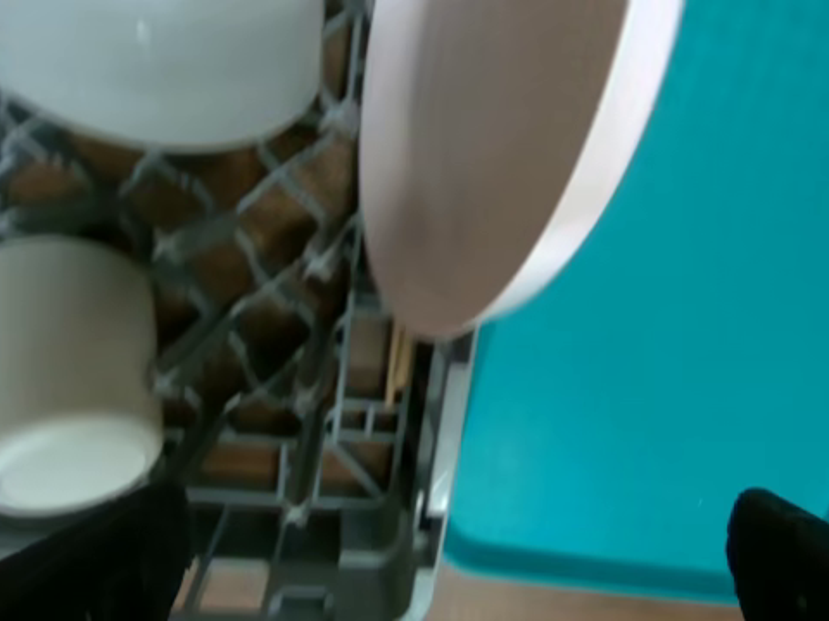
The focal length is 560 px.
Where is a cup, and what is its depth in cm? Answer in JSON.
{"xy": [40, 373], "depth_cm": 18.4}
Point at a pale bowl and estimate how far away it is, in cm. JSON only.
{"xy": [133, 62], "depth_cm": 15.4}
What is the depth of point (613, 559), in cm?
37.7
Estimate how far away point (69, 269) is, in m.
0.215
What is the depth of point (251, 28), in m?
0.164
